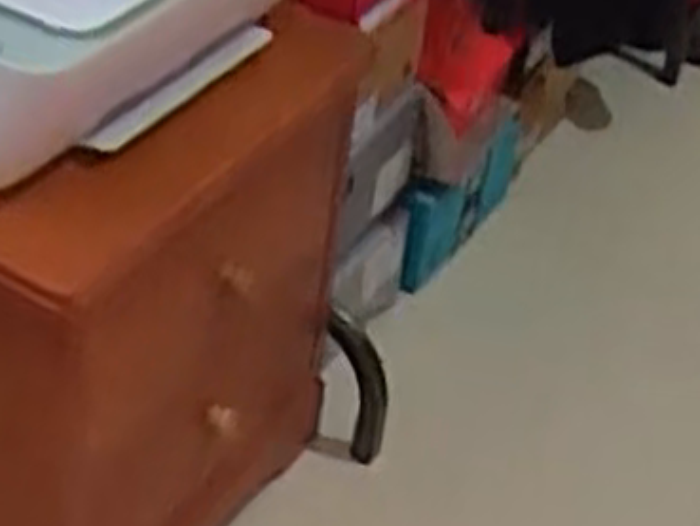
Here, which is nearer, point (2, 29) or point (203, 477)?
point (2, 29)

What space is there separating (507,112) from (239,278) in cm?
70.0

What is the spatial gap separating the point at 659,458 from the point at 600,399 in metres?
0.104

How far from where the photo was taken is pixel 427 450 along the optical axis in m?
1.593

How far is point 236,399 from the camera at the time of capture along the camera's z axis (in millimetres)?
1341

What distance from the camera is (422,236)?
1.725m

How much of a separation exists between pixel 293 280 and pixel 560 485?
0.431 meters

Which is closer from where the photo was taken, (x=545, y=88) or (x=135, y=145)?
(x=135, y=145)

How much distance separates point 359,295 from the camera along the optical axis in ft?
5.550

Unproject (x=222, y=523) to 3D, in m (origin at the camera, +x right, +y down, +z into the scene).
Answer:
(-0.121, 0.247, 1.422)

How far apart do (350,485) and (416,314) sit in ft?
0.972

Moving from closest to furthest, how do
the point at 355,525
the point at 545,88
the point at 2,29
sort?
the point at 2,29, the point at 355,525, the point at 545,88

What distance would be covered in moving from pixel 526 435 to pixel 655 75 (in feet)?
2.515

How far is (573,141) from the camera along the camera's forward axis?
2.064 meters

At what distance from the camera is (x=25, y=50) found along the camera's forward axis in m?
0.955

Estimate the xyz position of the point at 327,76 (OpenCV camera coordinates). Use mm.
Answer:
(-18, -146, 1149)

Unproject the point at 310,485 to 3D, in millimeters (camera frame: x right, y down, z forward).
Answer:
(-41, 226, 1526)

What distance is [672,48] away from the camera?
2025mm

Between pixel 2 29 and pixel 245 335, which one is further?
pixel 245 335

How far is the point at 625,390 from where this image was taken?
5.585 ft

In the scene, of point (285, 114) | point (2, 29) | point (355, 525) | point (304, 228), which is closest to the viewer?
point (2, 29)

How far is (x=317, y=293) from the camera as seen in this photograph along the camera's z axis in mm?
1423

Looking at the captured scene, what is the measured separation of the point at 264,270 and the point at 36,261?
0.290 m
